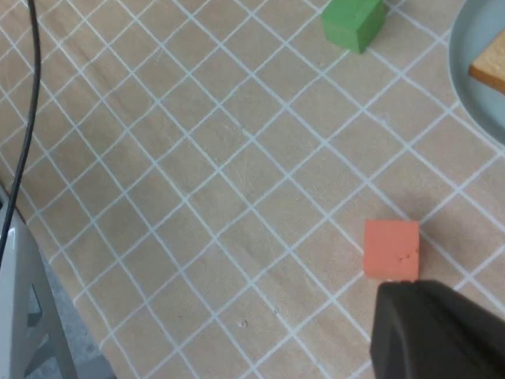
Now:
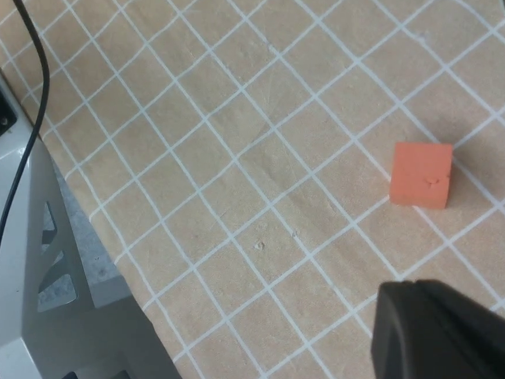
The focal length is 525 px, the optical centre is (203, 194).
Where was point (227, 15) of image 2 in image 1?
[202, 103]
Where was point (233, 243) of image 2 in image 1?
[216, 322]
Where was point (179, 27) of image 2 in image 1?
[157, 114]
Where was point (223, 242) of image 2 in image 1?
[206, 322]
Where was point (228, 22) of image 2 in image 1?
[204, 109]
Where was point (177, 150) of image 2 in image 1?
[158, 231]
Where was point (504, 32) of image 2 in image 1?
[459, 112]
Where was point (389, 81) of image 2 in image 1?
[356, 160]
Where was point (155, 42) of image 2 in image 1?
[135, 128]
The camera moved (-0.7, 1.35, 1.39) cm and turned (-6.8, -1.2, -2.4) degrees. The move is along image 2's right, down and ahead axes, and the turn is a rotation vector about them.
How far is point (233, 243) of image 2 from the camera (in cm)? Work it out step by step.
In image 1: (216, 322)
Lens distortion: small
Without the rotation = (216, 322) rotated by (6.8, 1.2, 2.4) degrees = (223, 258)
Parallax in y = 258 - 243 = 15 px
Pixels from centre = 258 - 194 = 64 px
Depth = (focal length · move down - pixels from centre · move ahead) / parallax = (525 · 1.35 - 64 · 1.39) / 15 = (708.75 - 88.96) / 15 = 619.79 / 15 = 41.3 cm
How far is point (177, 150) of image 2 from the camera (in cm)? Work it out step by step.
In image 1: (158, 231)
Lens distortion: small
Without the rotation = (158, 231) rotated by (6.8, 1.2, 2.4) degrees = (169, 167)
Parallax in y = 167 - 150 = 17 px
Pixels from centre = 167 - 194 = -27 px
Depth = (focal length · move down - pixels from centre · move ahead) / parallax = (525 · 1.35 - (-27) · 1.39) / 17 = (708.75 - (-37.53)) / 17 = 746.28 / 17 = 43.9 cm
